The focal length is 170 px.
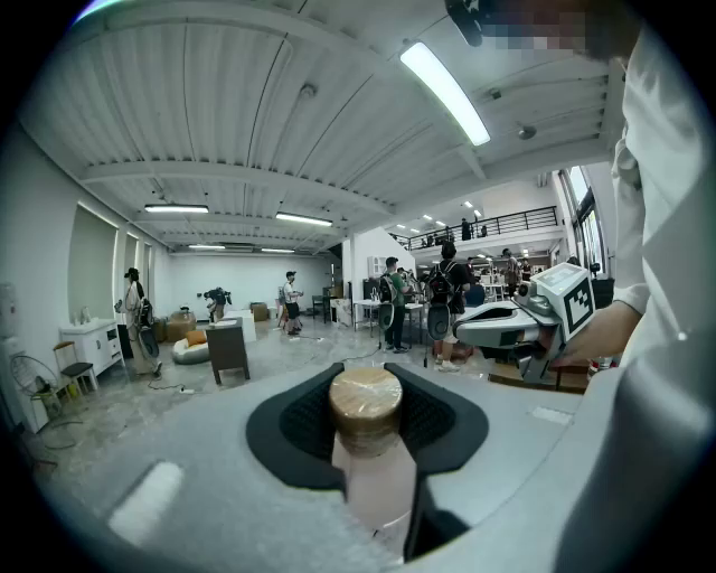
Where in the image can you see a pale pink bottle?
(369,476)

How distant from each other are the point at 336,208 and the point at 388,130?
225.1 centimetres

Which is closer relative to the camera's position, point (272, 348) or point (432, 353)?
point (432, 353)

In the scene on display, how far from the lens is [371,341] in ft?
11.508

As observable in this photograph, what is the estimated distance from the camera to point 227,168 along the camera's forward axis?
1.631 meters

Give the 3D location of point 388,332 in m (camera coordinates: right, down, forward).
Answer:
(0.542, 0.928, 3.038)

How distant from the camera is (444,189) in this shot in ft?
8.252

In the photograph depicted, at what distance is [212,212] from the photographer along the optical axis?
285.7 centimetres

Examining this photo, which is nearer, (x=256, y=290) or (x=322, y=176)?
(x=322, y=176)

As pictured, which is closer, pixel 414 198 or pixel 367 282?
pixel 414 198

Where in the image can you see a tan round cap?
(366, 402)

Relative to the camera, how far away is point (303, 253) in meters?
6.574

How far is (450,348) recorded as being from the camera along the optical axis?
2024 mm

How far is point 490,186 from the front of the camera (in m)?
1.932

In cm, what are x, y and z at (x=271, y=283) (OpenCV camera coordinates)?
(-329.7, 2.1, 588.1)

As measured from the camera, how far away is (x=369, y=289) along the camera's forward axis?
4.697 m

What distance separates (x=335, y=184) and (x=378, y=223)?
62.33 inches

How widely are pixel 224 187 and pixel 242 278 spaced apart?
395.8 centimetres

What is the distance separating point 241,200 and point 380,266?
478.7 centimetres
